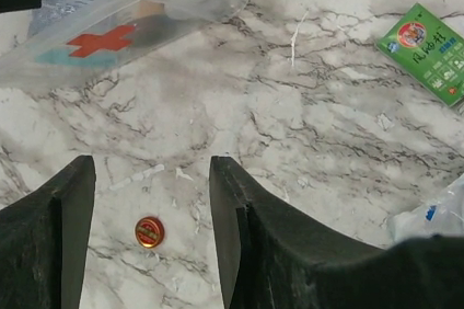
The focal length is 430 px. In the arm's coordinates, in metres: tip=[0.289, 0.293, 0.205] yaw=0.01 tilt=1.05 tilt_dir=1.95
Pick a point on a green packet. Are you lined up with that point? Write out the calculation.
Green packet: at (436, 55)
Spot straight below the gripper: (294, 148)
Error right in the picture ~ 0.090 m
Error up in the picture ~ 0.055 m
Picture right, in the arm's axes = (cos(yaw), sin(yaw)) = (cos(0.01), sin(0.01)) = (1.000, 0.010)
Picture up, in the arm's axes = (-sin(yaw), cos(yaw)) = (-0.010, 1.000)
Move = error right * picture right + error up * picture up = 0.090 * (1.000, 0.010) + 0.055 * (-0.010, 1.000) = (0.089, 0.056) m
New position = tip + move = (0.289, 0.293) + (0.089, 0.056) = (0.378, 0.349) m
Length of the move = sqrt(0.089**2 + 0.056**2) = 0.105 m
Lined up (within 0.02 m)? 0.105 >= 0.02, so no
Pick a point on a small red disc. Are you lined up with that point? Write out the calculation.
Small red disc: at (148, 230)
Spot straight below the gripper: (294, 148)
Error right in the picture ~ -0.124 m
Error up in the picture ~ -0.071 m
Picture right, in the arm's axes = (cos(yaw), sin(yaw)) = (cos(0.01), sin(0.01)) = (1.000, 0.010)
Picture up, in the arm's axes = (-sin(yaw), cos(yaw)) = (-0.010, 1.000)
Move = error right * picture right + error up * picture up = -0.124 * (1.000, 0.010) + (-0.071) * (-0.010, 1.000) = (-0.123, -0.072) m
New position = tip + move = (0.289, 0.293) + (-0.123, -0.072) = (0.166, 0.221) m
Length of the move = sqrt((-0.123)**2 + (-0.072)**2) = 0.143 m
Lined up (within 0.02 m)? 0.143 >= 0.02, so no
